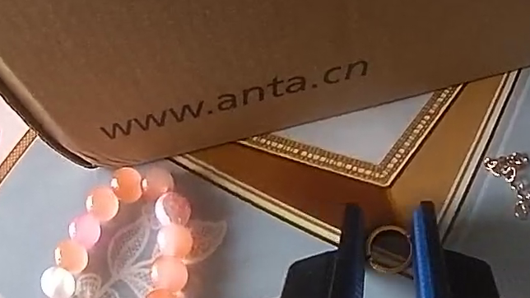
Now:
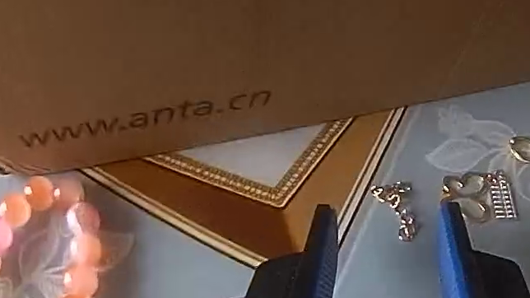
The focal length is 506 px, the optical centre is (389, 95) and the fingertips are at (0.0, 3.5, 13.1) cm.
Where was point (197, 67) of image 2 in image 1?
[280, 41]
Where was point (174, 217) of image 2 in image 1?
[270, 203]
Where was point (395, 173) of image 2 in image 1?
[510, 143]
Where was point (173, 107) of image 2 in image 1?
[262, 86]
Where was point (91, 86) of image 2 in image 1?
[168, 69]
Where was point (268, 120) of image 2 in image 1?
[370, 93]
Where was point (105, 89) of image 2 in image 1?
[184, 72]
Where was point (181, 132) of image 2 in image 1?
[275, 111]
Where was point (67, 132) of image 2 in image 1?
[150, 120]
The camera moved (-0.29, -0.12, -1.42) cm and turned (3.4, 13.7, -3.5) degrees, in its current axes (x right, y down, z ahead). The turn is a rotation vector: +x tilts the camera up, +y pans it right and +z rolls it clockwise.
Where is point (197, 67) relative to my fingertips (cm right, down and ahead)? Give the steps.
In image 1: (280, 41)
Lens distortion: too large to triangulate
Estimated depth ≈ 12.4 cm
Right of the camera ≈ -5.0 cm
Down from the camera ≈ -0.7 cm
From the fingertips = (right, down, depth) - fingertips = (-5.0, -0.7, 12.4) - (0.0, 3.5, 13.1) = (-5.0, -4.2, -0.7) cm
Would closing now pinch that exact spot? no
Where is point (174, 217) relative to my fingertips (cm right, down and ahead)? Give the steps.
In image 1: (270, 203)
Lens distortion: too large to triangulate
Estimated depth ≈ 13.7 cm
Right of the camera ≈ -6.4 cm
Down from the camera ≈ 3.6 cm
From the fingertips = (right, down, depth) - fingertips = (-6.4, 3.6, 13.7) - (0.0, 3.5, 13.1) = (-6.4, 0.1, 0.6) cm
Would closing now pinch that exact spot? no
